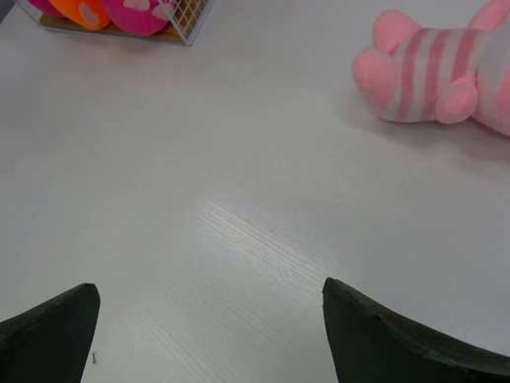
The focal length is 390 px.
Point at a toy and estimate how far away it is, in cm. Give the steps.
Location: (138, 17)
Opposite edges: (110, 17), (169, 17)
Size in the image = 169 − 110 = 59 px
Actual size ≈ 6.8 cm
Distance = focal length × actual size ÷ size in the image = 390 × 6.8 ÷ 59 = 44.9 cm
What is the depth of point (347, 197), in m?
0.36
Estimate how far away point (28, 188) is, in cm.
52.4
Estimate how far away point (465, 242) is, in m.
0.31
